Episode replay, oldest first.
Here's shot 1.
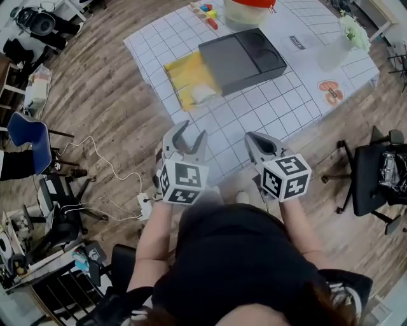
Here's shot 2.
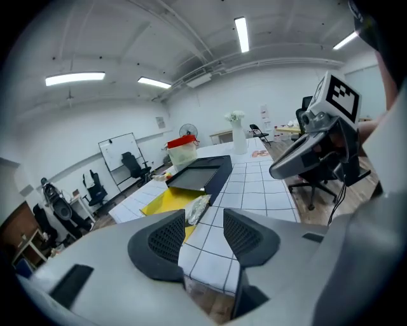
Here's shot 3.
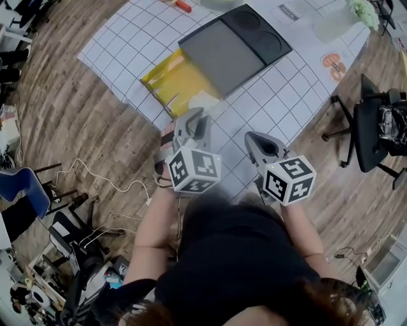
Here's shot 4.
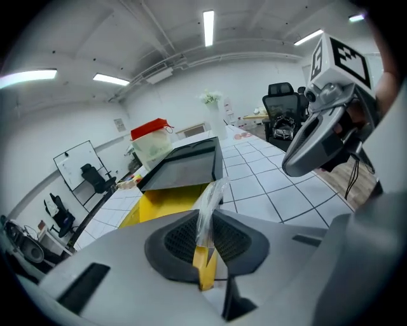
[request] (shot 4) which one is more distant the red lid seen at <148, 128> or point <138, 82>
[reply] Point <138, 82>
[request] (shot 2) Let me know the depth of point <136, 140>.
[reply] Approx. 308.7 cm
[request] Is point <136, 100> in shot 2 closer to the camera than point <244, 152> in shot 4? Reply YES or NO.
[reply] NO
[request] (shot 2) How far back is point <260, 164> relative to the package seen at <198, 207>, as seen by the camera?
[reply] Approx. 23.1 cm
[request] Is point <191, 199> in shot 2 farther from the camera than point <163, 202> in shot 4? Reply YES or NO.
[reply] YES
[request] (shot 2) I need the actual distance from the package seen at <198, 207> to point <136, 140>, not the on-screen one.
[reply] Approx. 389.1 cm
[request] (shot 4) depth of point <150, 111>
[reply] Approx. 343.7 cm
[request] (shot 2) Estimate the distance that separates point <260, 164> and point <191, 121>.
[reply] Approx. 430.9 cm
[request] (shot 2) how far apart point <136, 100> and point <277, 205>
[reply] Approx. 488.1 cm
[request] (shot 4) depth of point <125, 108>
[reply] Approx. 337.0 cm
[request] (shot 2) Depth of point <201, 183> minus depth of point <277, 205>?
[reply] Approx. 10.8 cm
